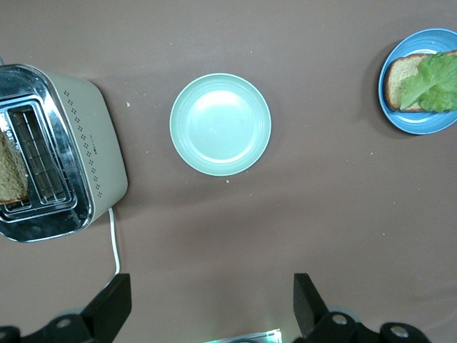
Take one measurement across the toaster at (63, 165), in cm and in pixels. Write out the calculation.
Real size: about 24.4 cm
Opposite edges: (63, 75), (63, 234)
Size in pixels = 234 - 75 = 159 px
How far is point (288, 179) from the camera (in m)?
0.596
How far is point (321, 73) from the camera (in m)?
0.553
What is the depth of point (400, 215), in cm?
62.3
